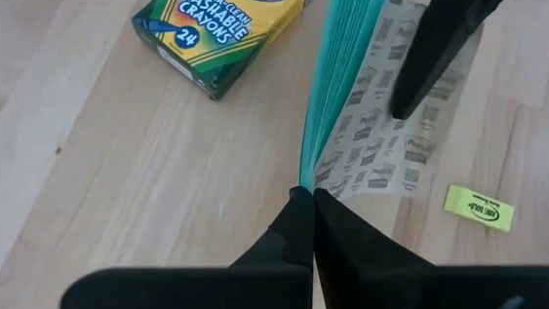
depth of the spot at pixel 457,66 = 12 centimeters
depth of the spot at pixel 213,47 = 20 centimeters
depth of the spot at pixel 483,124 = 24 centimeters
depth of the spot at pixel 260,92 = 23 centimeters
